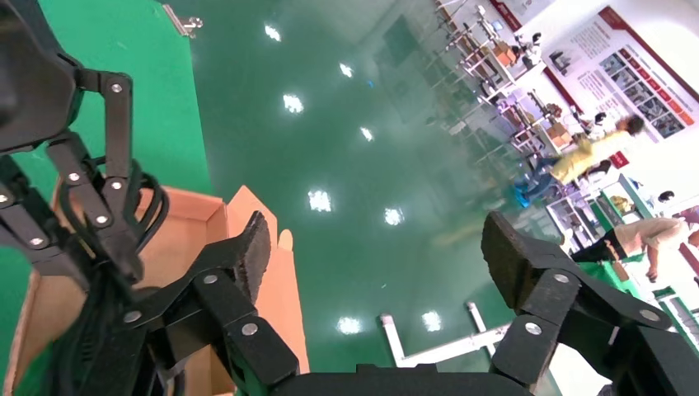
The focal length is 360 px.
what's the real distance the spot at (x=185, y=135) to the spot at (x=176, y=245)
1) 6 cm 2) 20 cm 3) 3 cm 4) 11 cm
2)
What is the depth value of the spot at (x=185, y=135)?
1) 27 cm 2) 58 cm
2)
In the actual world, the spot at (x=96, y=129) is how far from the spot at (x=36, y=179)?
1) 7 cm 2) 11 cm
2)
From this vantage point, how far off is the spot at (x=158, y=110)?
1) 37 cm 2) 57 cm
2)
Tell me how far it is between the spot at (x=239, y=202) and the spot at (x=158, y=110).
1) 14 cm 2) 29 cm 3) 21 cm
3)
For this image, is the spot at (x=176, y=245) less than 78 cm away from the camera?
1) No 2) Yes
2)
